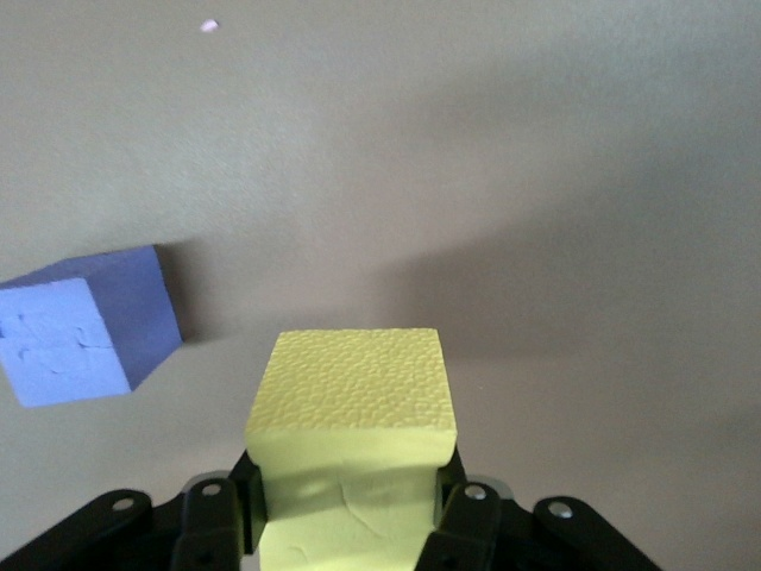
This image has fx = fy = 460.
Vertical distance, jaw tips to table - 4.5 inches
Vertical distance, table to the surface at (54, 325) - 2.3 inches
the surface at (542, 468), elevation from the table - 0.0 inches
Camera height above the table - 9.9 inches
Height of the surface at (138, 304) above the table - 1.2 inches
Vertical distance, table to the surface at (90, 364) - 2.3 inches
